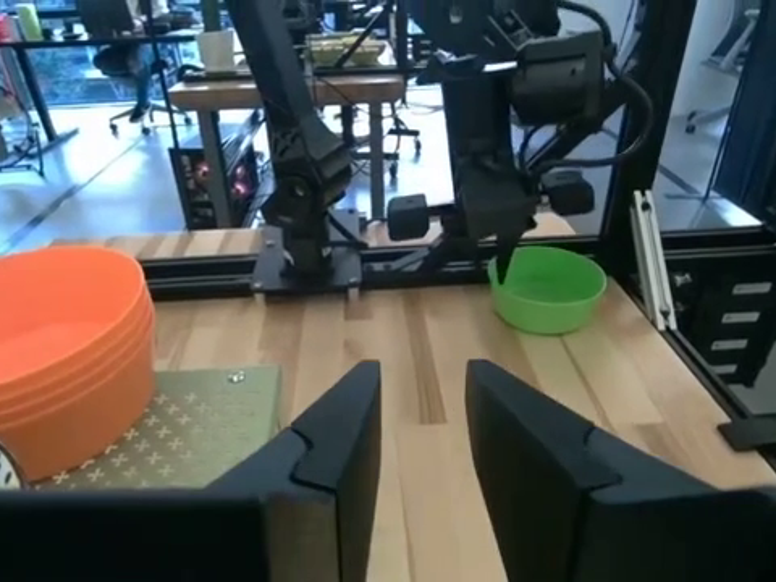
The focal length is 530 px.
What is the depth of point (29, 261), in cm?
27.3
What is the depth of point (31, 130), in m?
3.874
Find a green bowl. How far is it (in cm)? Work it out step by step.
Location: (545, 314)
Edges: (492, 291), (603, 291)
Size in the image = 603 - 492 = 111 px
Actual size ≈ 11.3 cm
Depth = focal length · actual size / size in the image = 530 · 11.3 / 111 = 54.0 cm
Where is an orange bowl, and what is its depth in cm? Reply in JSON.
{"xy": [10, 320], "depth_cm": 27.0}
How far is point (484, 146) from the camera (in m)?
0.453
